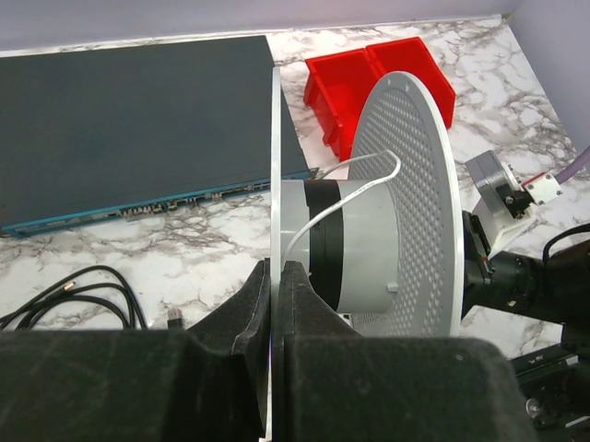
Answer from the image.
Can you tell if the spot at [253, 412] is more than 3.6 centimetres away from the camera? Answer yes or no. yes
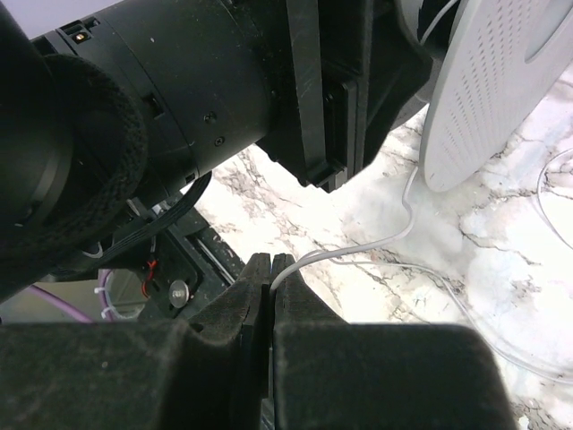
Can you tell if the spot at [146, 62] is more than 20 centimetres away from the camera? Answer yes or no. no
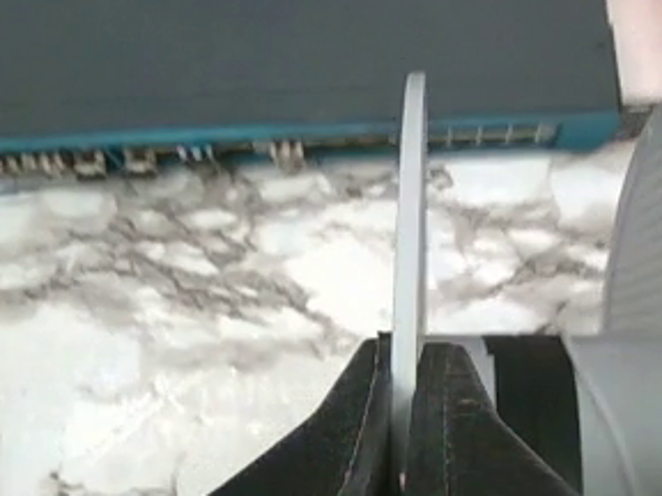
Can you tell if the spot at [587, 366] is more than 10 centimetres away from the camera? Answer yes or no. yes
